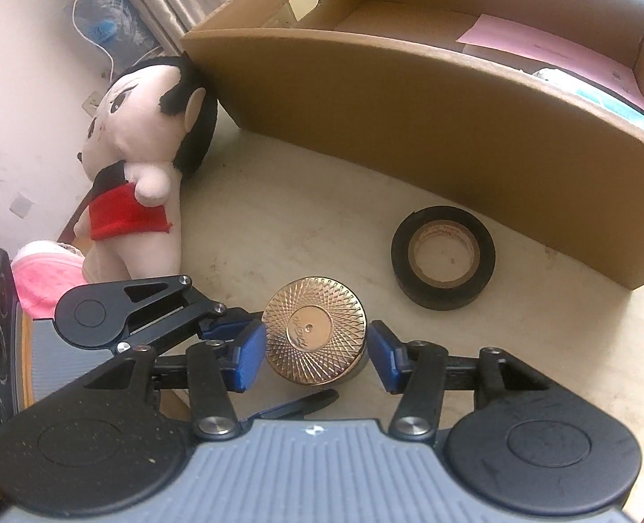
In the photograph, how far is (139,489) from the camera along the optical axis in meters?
0.04

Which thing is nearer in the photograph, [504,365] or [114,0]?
[504,365]

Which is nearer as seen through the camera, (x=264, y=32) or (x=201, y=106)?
(x=264, y=32)

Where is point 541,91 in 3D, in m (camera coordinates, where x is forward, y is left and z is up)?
(0.109, -0.097, 0.073)

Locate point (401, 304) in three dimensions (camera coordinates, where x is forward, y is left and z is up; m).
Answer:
(0.216, -0.053, -0.028)

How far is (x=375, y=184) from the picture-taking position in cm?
25.3

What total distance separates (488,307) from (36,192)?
160.5 centimetres

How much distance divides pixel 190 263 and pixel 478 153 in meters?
0.24

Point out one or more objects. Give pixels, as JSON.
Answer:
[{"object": "blue-white pack", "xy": [595, 92]}]

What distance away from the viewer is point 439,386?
74 millimetres

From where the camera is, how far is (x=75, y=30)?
0.76 meters

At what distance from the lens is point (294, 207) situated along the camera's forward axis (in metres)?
0.27

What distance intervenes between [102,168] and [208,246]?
11.9 cm

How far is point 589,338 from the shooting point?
6.63 inches

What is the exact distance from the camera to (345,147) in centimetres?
24.8

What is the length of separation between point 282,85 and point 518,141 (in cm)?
16.1

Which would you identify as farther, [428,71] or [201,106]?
[201,106]

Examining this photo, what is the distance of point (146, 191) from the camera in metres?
0.21
